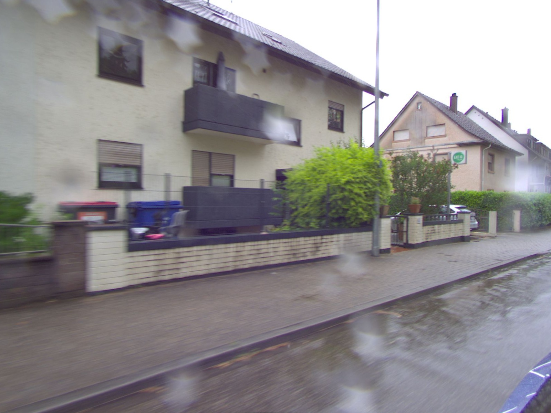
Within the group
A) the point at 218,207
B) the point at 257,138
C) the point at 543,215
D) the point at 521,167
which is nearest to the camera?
the point at 218,207

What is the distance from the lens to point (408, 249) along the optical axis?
10676mm

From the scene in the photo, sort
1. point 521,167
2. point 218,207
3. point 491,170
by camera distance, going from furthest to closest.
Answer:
point 521,167 → point 491,170 → point 218,207

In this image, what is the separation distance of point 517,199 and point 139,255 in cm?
1968

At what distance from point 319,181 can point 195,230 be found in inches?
175

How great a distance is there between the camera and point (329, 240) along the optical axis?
824 cm

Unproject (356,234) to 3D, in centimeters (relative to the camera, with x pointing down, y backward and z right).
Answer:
(69, -889, 208)

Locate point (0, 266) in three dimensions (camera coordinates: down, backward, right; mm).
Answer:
(712, -4124, -3383)

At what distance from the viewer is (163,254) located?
556cm

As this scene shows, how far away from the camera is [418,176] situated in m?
13.8

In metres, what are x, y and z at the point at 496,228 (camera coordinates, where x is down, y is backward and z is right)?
(1.17, -19.07, 12.04)

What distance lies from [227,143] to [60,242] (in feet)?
25.6

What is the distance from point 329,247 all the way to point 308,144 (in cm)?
723

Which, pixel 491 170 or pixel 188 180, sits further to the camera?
pixel 491 170

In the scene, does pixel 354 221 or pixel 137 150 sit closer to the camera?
pixel 354 221

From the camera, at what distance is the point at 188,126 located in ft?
33.6

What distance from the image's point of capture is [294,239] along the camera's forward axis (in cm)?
748

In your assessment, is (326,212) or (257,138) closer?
(326,212)

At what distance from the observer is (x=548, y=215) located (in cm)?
2090

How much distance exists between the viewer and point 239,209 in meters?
10.9

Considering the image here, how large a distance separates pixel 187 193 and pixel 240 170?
2.49m

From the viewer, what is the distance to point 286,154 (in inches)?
537

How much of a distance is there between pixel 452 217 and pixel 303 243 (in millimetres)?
10111
